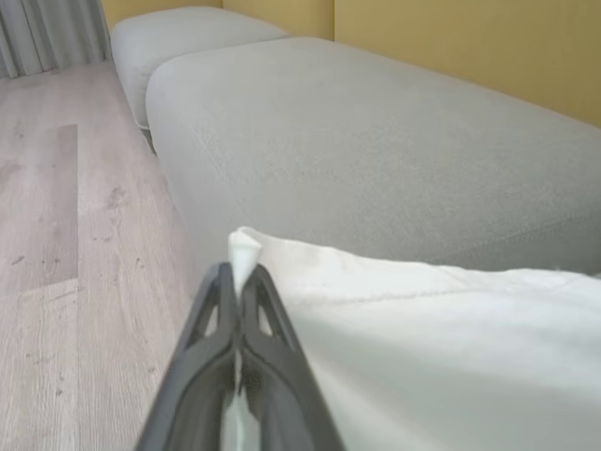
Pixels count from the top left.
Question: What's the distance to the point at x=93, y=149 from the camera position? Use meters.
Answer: The point at x=93, y=149 sits about 1.644 m away.

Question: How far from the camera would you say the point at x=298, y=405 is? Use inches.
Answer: It's 2.7 in away.

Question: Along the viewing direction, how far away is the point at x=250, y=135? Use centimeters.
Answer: About 70.0 cm.

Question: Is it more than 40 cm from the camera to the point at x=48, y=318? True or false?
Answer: true

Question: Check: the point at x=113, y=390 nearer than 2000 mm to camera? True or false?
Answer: true

